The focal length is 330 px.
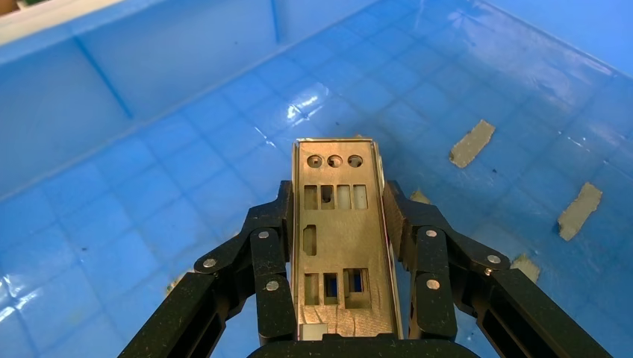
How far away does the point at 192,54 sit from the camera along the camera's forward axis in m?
0.211

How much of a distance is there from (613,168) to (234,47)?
0.257 metres

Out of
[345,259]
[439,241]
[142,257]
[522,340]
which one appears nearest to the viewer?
[522,340]

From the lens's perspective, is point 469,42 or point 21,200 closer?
point 21,200

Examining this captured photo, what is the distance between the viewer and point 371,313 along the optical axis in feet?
0.443

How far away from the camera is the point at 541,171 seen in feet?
0.644

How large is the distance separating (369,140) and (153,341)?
137 mm

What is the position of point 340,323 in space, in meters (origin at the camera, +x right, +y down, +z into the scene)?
(0.010, 0.058, 0.133)

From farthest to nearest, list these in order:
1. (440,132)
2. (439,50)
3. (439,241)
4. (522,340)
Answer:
1. (439,50)
2. (440,132)
3. (439,241)
4. (522,340)

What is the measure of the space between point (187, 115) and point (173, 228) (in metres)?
0.084

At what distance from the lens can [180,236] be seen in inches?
7.00

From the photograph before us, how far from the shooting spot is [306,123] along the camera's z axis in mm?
218

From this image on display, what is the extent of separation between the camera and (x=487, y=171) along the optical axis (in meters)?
0.197

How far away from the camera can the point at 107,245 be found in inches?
6.91

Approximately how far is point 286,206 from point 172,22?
13.7cm

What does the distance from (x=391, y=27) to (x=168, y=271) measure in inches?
9.79

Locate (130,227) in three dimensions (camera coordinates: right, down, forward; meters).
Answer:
(-0.105, 0.025, 0.181)

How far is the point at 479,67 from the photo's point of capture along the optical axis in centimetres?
24.5

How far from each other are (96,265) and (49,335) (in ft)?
0.116

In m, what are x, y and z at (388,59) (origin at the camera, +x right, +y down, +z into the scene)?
(0.055, -0.096, 0.251)

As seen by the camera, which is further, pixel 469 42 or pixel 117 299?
pixel 469 42

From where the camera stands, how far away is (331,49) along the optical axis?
0.845 feet

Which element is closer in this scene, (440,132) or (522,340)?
(522,340)
